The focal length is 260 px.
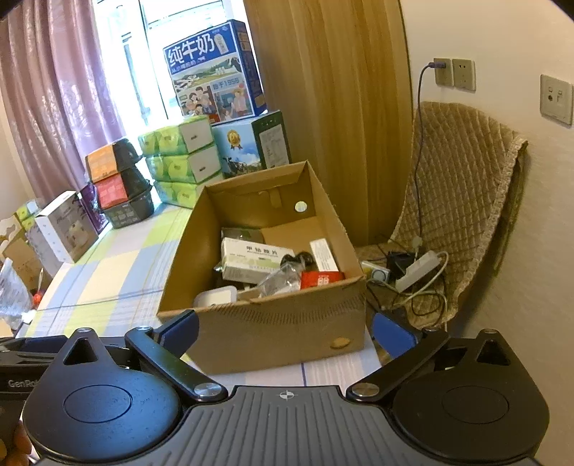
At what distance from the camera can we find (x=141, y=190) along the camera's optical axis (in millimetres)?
726

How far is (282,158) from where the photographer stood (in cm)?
71.7

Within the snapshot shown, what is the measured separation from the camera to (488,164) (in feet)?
1.51

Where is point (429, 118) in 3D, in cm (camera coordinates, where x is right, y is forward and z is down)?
(42.4, 64.4, -38.2)

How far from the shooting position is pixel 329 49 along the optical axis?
64.4 centimetres

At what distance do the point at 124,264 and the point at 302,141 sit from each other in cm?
63.7

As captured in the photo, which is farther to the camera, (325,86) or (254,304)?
(325,86)

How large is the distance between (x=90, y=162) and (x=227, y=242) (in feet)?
1.95

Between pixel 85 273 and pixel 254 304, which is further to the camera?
pixel 85 273

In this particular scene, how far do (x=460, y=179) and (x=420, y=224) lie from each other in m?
0.25

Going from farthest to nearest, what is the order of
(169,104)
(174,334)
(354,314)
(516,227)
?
1. (169,104)
2. (516,227)
3. (354,314)
4. (174,334)

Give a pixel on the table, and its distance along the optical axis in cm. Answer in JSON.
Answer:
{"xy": [108, 272], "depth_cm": 58.3}

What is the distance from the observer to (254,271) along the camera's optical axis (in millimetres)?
384

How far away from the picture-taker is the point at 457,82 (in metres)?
0.51

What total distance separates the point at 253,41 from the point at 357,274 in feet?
2.39

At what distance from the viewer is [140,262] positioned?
58.7cm

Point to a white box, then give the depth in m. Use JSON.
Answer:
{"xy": [64, 229], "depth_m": 0.607}

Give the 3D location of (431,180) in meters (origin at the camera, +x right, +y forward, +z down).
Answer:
(0.444, 0.713, -0.205)

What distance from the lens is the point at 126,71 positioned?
128.6cm

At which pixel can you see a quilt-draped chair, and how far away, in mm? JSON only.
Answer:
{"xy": [466, 200], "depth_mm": 571}
